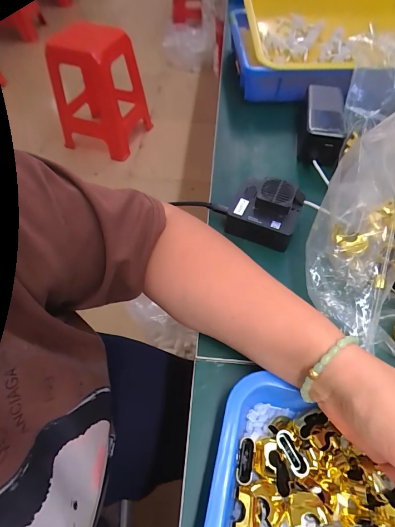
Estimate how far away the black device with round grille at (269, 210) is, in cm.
36.7
